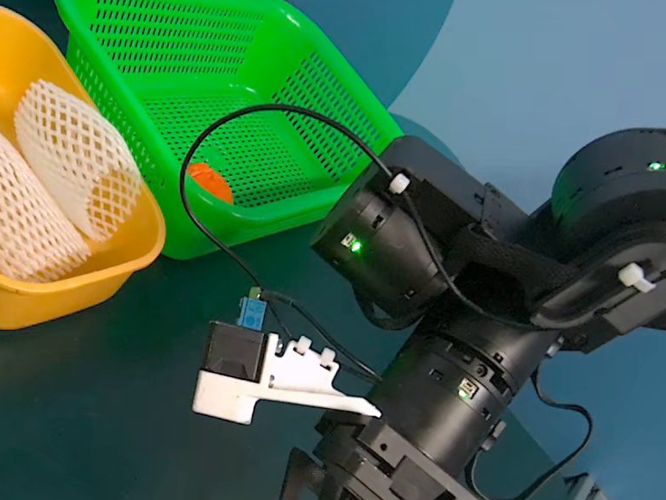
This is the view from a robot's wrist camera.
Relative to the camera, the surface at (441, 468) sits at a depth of 11.0 inches.
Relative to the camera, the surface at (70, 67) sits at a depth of 16.4 inches.
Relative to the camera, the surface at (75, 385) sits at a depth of 13.6 inches.
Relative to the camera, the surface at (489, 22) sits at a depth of 27.4 inches.
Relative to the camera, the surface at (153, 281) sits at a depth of 17.4 inches.
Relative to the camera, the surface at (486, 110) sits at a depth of 27.9 inches.
